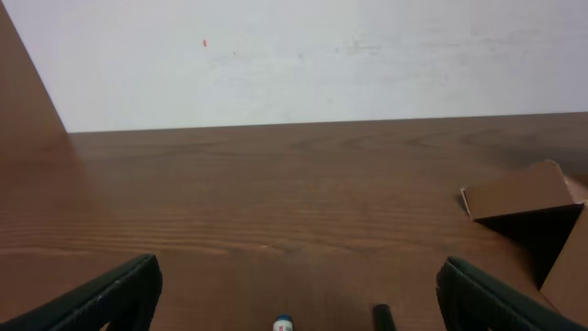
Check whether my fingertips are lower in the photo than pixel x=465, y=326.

No

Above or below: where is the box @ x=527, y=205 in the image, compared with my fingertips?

Above

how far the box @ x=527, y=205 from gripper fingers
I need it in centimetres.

Approximately 27 centimeters

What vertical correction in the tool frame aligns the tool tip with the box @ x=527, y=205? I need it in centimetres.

8 centimeters down

